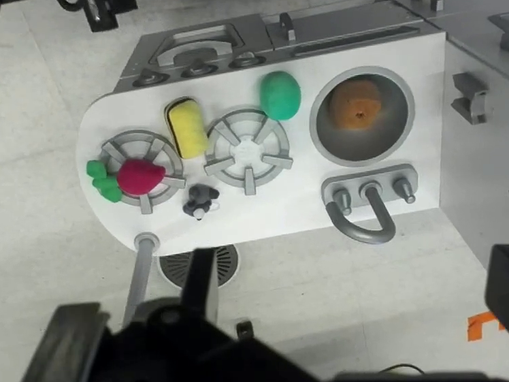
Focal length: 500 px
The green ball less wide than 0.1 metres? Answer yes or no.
Yes.

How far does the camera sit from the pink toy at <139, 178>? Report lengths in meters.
0.763 metres.

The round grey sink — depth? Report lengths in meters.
0.820 metres.

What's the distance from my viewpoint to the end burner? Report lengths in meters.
0.774 metres.

